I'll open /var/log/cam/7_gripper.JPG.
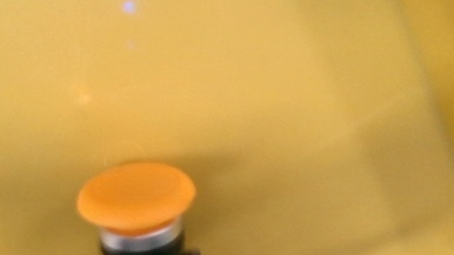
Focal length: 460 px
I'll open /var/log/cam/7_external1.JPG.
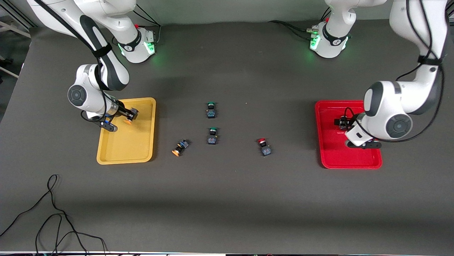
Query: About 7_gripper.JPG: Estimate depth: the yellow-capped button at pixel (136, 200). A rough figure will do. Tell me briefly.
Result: Looks like 15 cm.
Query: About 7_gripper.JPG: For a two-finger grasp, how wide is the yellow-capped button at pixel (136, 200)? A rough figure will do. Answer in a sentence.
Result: I'd estimate 4 cm.
